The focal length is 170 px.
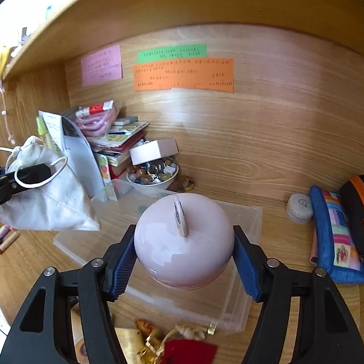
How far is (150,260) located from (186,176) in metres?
0.317

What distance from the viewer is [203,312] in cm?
17.6

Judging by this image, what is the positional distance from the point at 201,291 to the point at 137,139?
1.002 feet

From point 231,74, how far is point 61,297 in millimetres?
339

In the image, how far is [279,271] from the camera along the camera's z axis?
0.064 meters

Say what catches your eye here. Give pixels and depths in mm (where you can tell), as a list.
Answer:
- clear plastic bin (234,298)
- wooden desk (284,241): 255 mm
- glossy pink dome-shaped case (183,241): 83 mm

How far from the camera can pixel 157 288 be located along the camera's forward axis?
20.9 cm

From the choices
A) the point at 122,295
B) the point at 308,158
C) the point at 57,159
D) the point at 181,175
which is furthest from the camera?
the point at 181,175

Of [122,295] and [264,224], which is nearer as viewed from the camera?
[122,295]

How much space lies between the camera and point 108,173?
328mm

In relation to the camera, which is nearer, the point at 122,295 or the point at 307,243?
the point at 122,295

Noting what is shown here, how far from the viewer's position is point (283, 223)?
288mm

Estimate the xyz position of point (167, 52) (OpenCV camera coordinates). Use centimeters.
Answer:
(-2.8, -24.5, 25.8)

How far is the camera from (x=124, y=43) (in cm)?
26.7

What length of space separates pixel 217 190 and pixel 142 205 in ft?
0.554

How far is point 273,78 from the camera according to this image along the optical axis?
0.222 m

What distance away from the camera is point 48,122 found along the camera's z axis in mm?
273

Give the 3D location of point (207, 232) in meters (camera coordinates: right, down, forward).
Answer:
(0.013, 0.026, 0.088)
